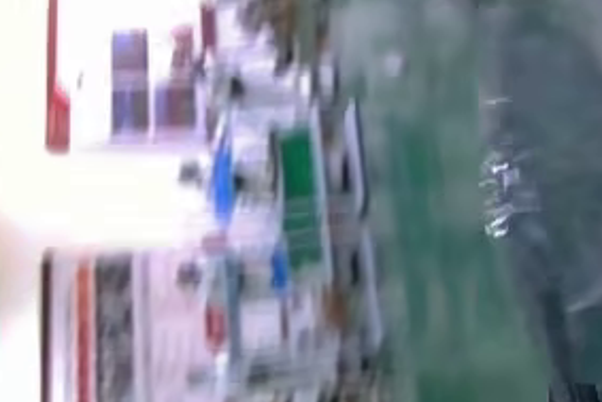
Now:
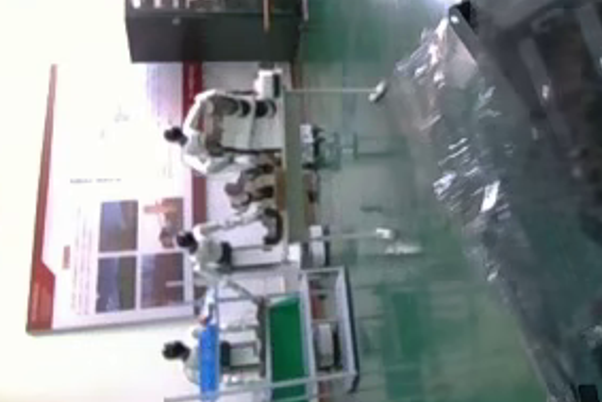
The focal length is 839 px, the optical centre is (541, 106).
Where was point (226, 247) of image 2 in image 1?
[236, 81]
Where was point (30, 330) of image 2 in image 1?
[49, 149]
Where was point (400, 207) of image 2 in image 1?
[409, 44]
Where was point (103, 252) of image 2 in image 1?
[116, 77]
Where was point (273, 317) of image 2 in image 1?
[284, 146]
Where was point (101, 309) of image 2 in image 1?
[116, 132]
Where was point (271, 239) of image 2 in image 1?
[282, 64]
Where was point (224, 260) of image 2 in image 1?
[235, 92]
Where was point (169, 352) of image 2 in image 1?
[184, 175]
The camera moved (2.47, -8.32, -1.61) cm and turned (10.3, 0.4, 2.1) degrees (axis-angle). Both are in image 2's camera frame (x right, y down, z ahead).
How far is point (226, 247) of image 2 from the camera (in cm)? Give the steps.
In image 1: (236, 81)
Lens distortion: small
With the camera's turn undone = (236, 81) rotated by (-10.3, -0.4, -2.1) degrees = (228, 244)
Disparity in y = 244 − 247 = -3 px, too small to triangulate
Estimated depth ≈ 699.6 cm
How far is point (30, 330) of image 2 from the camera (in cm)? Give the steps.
In image 1: (49, 149)
Lens distortion: too large to triangulate
Estimated depth ≈ 701.8 cm
